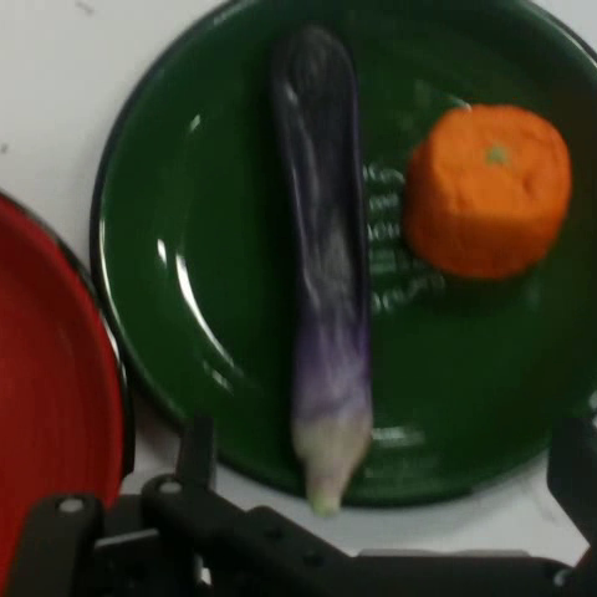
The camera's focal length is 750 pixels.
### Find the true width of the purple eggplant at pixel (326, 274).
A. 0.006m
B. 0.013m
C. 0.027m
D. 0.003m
C

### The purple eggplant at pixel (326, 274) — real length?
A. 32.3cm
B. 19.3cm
B

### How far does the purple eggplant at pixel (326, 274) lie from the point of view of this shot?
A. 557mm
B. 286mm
B

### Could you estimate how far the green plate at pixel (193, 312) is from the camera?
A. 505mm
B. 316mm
B

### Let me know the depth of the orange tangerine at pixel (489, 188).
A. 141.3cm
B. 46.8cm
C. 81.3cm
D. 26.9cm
D

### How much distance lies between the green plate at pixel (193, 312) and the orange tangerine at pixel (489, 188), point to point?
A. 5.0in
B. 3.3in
A

